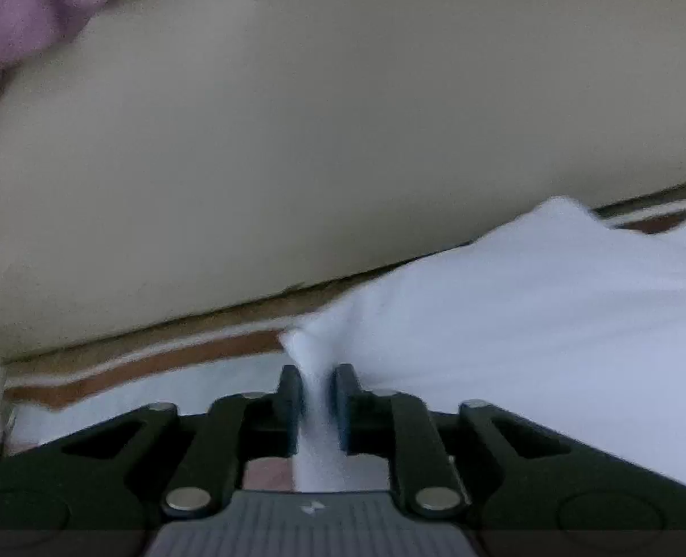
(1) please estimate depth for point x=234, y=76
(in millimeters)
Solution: roughly 168 mm
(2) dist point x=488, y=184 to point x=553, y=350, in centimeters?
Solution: roughly 9.0 cm
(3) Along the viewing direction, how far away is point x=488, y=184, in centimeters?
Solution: roughly 21.0 cm
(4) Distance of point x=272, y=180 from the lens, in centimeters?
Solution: roughly 20.5 cm
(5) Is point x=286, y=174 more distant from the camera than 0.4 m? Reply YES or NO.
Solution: NO
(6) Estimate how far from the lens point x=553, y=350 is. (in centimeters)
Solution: roughly 18.8 cm
